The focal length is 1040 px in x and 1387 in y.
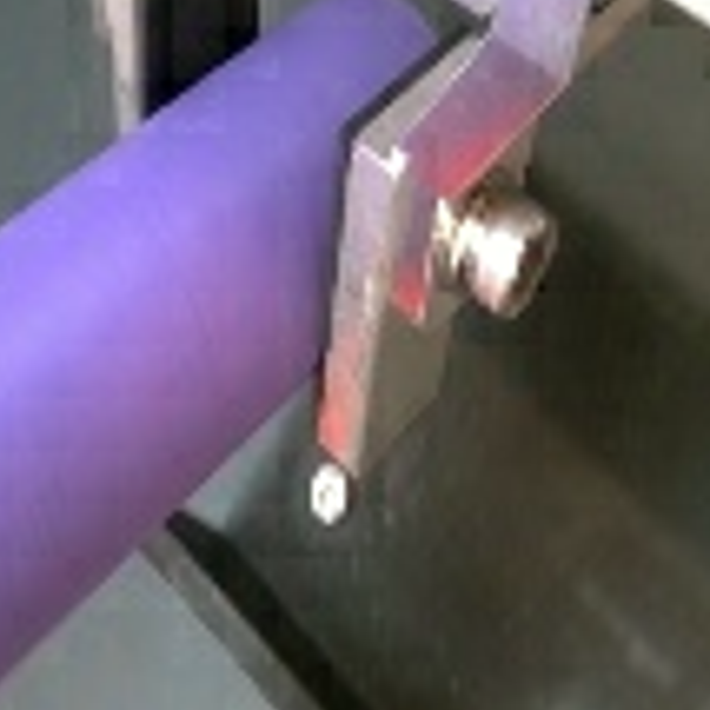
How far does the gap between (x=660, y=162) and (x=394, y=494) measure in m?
0.091

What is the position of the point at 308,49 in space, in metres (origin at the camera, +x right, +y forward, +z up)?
(-0.007, 0.156, 0.033)

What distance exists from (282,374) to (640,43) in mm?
177

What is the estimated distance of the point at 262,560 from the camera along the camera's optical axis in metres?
0.279

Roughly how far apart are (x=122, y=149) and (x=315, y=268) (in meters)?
0.029

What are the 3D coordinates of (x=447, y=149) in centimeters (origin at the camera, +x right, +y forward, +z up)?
(1.1, 12.9, 1.8)

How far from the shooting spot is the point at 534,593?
0.258m

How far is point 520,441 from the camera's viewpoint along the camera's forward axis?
0.267 metres

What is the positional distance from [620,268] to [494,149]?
4.78 inches

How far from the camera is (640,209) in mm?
280

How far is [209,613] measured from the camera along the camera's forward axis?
223 mm

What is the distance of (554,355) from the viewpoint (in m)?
0.261

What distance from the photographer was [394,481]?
274mm

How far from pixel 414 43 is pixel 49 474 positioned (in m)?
0.077

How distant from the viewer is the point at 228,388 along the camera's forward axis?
13.7 centimetres

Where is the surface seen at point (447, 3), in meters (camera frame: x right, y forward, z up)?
(0.025, 0.307, 0.073)

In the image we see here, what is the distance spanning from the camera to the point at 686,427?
24.1 centimetres
